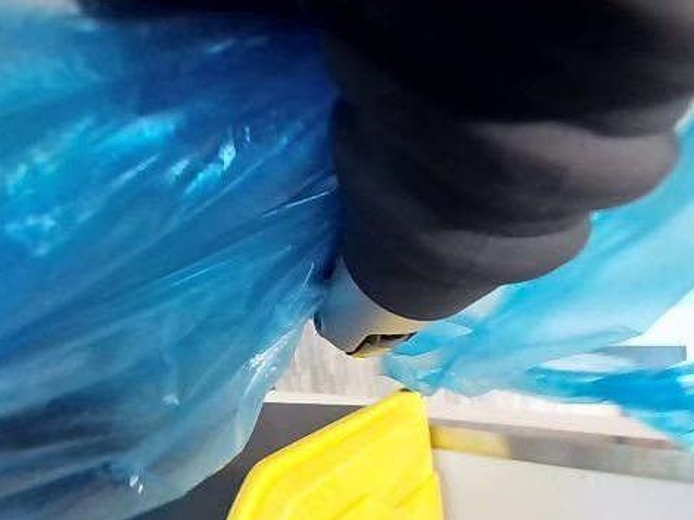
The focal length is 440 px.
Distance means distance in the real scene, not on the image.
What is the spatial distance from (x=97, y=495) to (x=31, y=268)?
0.069 m

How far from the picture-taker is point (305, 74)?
83 millimetres

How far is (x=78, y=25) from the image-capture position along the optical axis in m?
0.076

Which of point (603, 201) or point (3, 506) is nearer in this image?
point (603, 201)

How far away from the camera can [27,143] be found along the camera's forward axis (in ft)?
0.249

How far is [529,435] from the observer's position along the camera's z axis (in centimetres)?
55.1

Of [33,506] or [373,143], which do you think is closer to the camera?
[373,143]

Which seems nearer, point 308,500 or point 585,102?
point 585,102

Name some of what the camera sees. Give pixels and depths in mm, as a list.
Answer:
- bag (69, 270): 80 mm

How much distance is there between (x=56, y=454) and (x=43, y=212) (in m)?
0.059

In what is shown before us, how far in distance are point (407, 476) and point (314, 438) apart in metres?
0.143

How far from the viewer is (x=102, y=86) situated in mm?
78

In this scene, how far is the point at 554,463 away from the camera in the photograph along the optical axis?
53.5 centimetres

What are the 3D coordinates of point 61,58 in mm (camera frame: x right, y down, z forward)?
(-48, -34, 77)

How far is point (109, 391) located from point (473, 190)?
0.283 feet

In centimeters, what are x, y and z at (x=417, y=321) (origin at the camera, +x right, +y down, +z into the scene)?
(1.5, 1.3, 9.4)

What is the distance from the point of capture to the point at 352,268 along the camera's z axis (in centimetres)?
8.6

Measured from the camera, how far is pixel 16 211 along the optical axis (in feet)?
0.250
